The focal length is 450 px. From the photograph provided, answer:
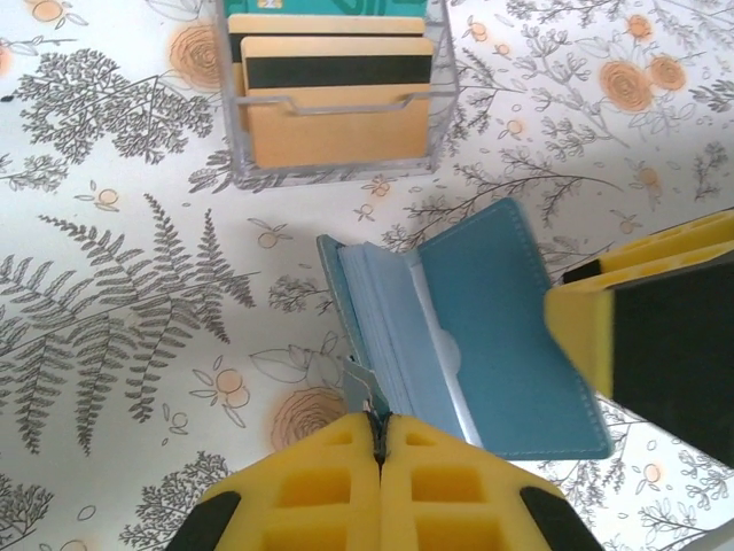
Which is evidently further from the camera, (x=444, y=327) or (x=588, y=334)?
(x=444, y=327)

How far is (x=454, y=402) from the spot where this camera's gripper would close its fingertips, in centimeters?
10.0

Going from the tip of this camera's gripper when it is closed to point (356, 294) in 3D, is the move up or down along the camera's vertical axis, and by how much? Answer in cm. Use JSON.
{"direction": "up", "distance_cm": 2.8}

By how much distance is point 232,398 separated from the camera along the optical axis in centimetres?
19.2

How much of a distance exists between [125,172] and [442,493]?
20.1 cm

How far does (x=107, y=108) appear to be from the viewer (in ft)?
0.690

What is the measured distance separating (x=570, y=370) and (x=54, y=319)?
20.4 centimetres

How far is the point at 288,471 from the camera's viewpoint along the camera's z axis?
0.069 m

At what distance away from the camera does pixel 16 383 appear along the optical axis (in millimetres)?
175

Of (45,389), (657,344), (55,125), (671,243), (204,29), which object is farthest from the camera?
(204,29)

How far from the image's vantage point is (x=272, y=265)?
0.688 ft

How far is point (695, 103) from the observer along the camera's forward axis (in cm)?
30.5

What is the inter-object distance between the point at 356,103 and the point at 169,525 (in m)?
0.195

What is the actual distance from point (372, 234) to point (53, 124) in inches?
6.14

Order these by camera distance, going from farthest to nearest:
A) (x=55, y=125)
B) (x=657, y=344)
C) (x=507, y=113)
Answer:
(x=507, y=113) > (x=55, y=125) > (x=657, y=344)

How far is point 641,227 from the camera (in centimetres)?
26.7

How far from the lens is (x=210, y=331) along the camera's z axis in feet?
0.644

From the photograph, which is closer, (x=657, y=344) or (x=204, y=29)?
(x=657, y=344)

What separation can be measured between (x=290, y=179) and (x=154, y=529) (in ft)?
0.529

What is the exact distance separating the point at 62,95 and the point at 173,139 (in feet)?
0.175

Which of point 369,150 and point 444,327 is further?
point 369,150

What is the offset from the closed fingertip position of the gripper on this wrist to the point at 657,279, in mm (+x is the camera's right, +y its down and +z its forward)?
(73, -34, 22)

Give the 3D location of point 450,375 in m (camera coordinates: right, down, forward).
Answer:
(0.034, 0.042, 0.190)

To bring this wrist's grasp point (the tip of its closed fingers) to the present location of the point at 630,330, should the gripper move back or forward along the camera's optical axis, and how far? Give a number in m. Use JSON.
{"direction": "forward", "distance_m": 0.030}

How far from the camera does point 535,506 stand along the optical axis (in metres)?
0.057

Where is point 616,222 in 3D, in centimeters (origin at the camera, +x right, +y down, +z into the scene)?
(14.6, -3.2, 26.3)

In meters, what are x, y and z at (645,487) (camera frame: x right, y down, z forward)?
(0.140, 0.107, 0.225)
